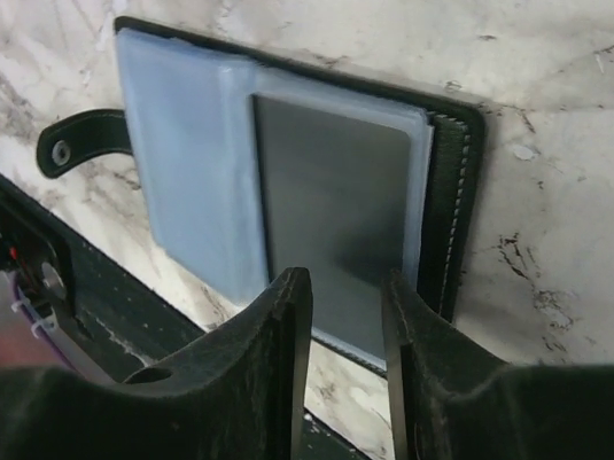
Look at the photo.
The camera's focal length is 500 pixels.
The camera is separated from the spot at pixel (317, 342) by 20 cm.
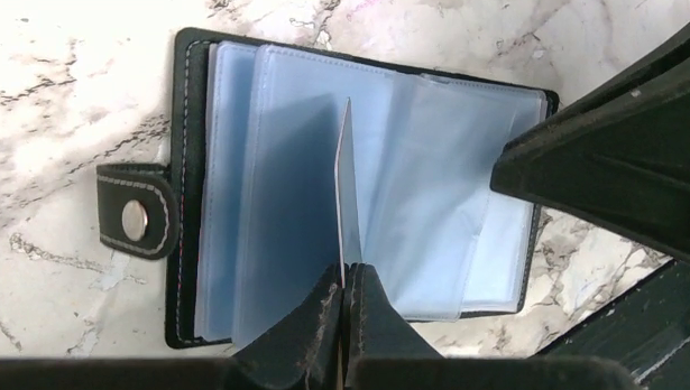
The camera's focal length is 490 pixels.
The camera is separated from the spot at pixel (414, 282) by 20 cm.
